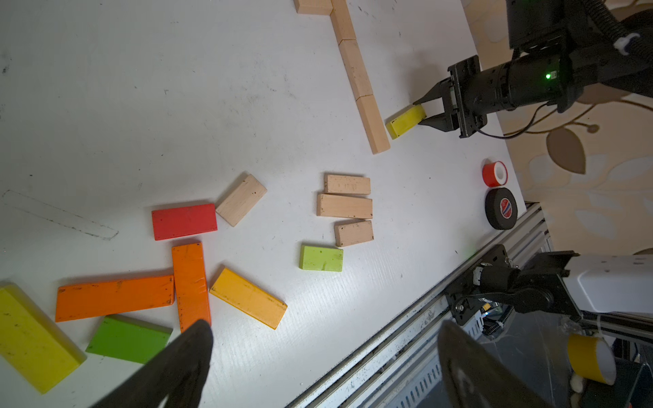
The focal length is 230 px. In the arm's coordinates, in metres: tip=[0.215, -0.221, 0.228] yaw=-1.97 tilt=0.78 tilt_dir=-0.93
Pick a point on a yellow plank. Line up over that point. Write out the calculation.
Yellow plank: at (232, 288)
Going straight down, the gripper lands at: (249, 276)
Offset right in the picture ≈ -0.020 m
Offset up in the picture ≈ -0.009 m
Picture right, in the arm's axes = (cos(yaw), sin(yaw)) = (cos(-1.97), sin(-1.97)) = (-0.389, -0.921)
Picture up, in the arm's axes = (-sin(yaw), cos(yaw)) = (0.921, -0.389)
Move = offset right * picture right + offset up * picture up = -0.020 * (-0.389, -0.921) + (-0.009) * (0.921, -0.389) = (-0.001, 0.022) m
Goal = tip + move = (0.215, -0.221) + (-0.001, 0.022) = (0.214, -0.199) m
Length of the move = sqrt((-0.001)^2 + 0.022^2) = 0.022 m
Lined up before the move (within 0.02 m)? 0.022 >= 0.02, so no
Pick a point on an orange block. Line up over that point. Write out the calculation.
Orange block: at (187, 254)
Going straight down, the gripper lands at: (249, 276)
Offset right in the picture ≈ -0.068 m
Offset up in the picture ≈ 0.028 m
Picture right, in the arm's axes = (cos(yaw), sin(yaw)) = (cos(-1.97), sin(-1.97)) = (-0.389, -0.921)
Picture up, in the arm's axes = (-sin(yaw), cos(yaw)) = (0.921, -0.389)
Move = offset right * picture right + offset up * picture up = -0.068 * (-0.389, -0.921) + 0.028 * (0.921, -0.389) = (0.052, 0.052) m
Goal = tip + move = (0.215, -0.221) + (0.052, 0.052) = (0.267, -0.169) m
Length of the move = sqrt(0.052^2 + 0.052^2) = 0.074 m
Lined up before the move (within 0.02 m)? 0.074 >= 0.02, so no
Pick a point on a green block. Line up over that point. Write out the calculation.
Green block: at (128, 339)
Going straight down, the gripper lands at: (249, 276)
Offset right in the picture ≈ -0.111 m
Offset up in the picture ≈ -0.047 m
Picture right, in the arm's axes = (cos(yaw), sin(yaw)) = (cos(-1.97), sin(-1.97)) = (-0.389, -0.921)
Picture up, in the arm's axes = (-sin(yaw), cos(yaw)) = (0.921, -0.389)
Move = offset right * picture right + offset up * picture up = -0.111 * (-0.389, -0.921) + (-0.047) * (0.921, -0.389) = (0.000, 0.121) m
Goal = tip + move = (0.215, -0.221) + (0.000, 0.121) = (0.215, -0.100) m
Length of the move = sqrt(0.000^2 + 0.121^2) = 0.121 m
Lined up before the move (within 0.02 m)? 0.121 >= 0.02, so no
